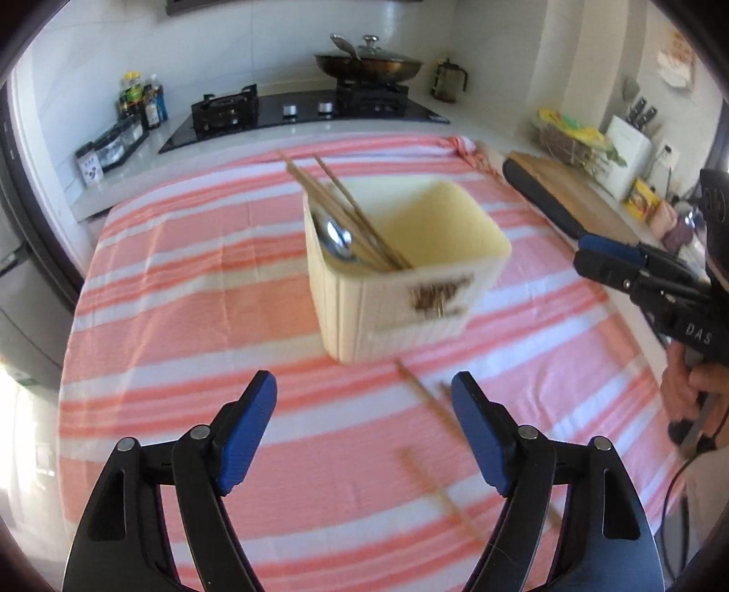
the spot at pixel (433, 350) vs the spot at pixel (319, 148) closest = spot at pixel (433, 350)
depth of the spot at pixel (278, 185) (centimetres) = 45
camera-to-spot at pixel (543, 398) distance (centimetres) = 26
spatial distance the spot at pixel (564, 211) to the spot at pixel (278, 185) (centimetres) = 53
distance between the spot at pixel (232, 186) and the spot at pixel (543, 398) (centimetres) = 58
